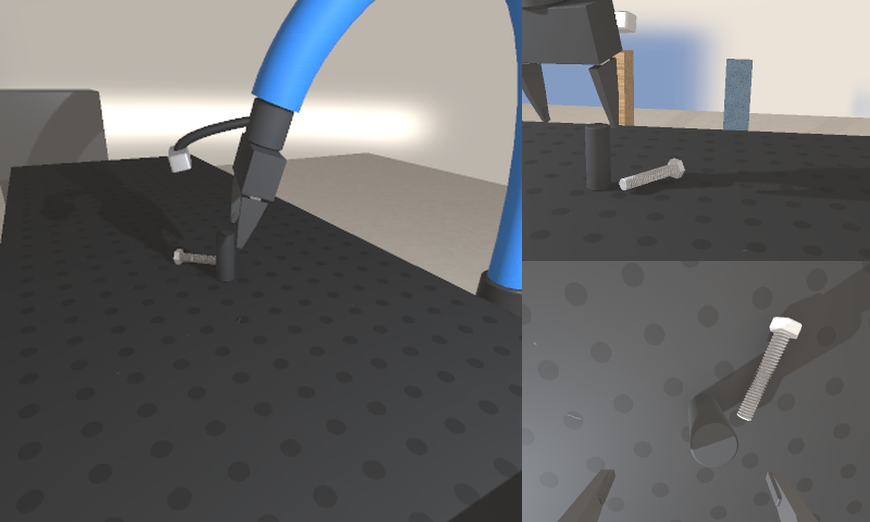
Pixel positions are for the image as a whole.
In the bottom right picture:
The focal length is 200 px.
1. If you measured straight from the cylinder seen at (710, 433) to point (639, 339) with a ruler, what would you get? Measure in centimeters.
Approximately 11.9 centimeters.
2. If you measured straight from point (786, 337) to the bolt seen at (770, 359) with a ruler, what would you get? Measure in centimeters.
Approximately 2.3 centimeters.
3. If you measured straight from point (670, 476) to point (767, 377) with a ruler, what would you get? Measure in centimeters.
Approximately 15.1 centimeters.
4. If you measured straight from point (580, 429) to point (763, 281) with a ruler, what would you get? Measure in centimeters.
Approximately 23.3 centimeters.
5. does the bolt seen at (770, 359) exceed 9.1 centimeters in distance from the camera
Yes or no?
Yes.
